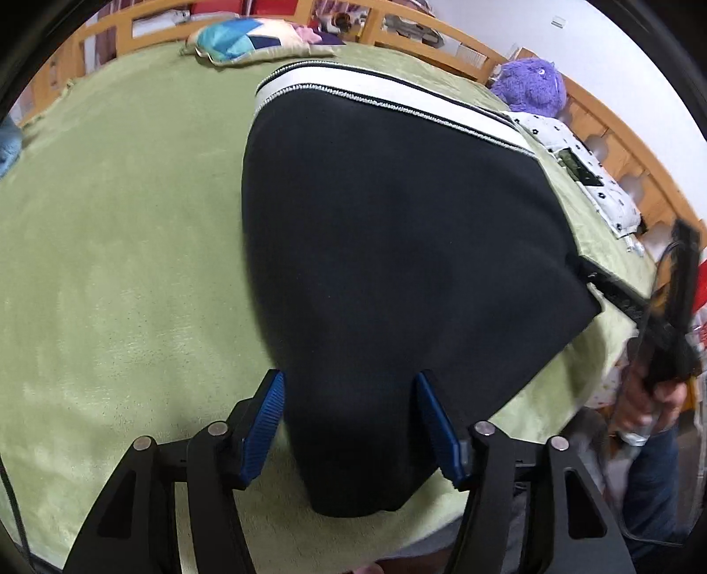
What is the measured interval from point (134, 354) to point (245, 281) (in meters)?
0.078

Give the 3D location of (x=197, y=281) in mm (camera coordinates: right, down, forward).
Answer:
(-89, -15, 141)

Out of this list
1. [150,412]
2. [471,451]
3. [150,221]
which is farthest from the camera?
[150,221]

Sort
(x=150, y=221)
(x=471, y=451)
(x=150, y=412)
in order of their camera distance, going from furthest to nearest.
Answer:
(x=150, y=221) → (x=150, y=412) → (x=471, y=451)

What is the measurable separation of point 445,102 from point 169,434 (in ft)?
1.037

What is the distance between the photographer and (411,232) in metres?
0.141

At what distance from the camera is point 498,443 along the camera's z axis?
2.53 inches

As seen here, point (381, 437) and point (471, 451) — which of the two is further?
point (381, 437)

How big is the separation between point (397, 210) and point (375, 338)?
0.235 ft

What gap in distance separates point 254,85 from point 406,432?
479 mm

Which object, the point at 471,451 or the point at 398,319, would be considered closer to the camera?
the point at 471,451

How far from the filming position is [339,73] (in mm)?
151

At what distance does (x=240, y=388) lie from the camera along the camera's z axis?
12.2 centimetres

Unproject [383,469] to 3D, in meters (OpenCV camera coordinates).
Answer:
(0.015, 0.073, 0.107)

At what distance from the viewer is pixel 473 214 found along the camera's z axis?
0.532ft

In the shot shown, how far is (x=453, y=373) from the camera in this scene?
0.419ft

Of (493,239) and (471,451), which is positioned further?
(493,239)

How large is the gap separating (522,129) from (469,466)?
1127mm

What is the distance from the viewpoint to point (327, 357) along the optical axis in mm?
117

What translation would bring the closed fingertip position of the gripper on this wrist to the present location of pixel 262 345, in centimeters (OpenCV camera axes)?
(-4.5, -1.5, 0.5)

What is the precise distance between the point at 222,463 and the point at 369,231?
118 millimetres

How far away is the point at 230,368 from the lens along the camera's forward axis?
0.125 metres

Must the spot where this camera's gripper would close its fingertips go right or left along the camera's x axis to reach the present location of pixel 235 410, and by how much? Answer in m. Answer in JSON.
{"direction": "left", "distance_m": 0.040}

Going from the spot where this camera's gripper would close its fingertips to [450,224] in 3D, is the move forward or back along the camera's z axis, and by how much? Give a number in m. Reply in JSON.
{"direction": "forward", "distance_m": 0.022}

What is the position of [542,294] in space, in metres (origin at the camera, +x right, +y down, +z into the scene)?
(0.137, -0.009, 0.159)

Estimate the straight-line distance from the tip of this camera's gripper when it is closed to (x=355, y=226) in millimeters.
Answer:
75

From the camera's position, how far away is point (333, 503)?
105mm
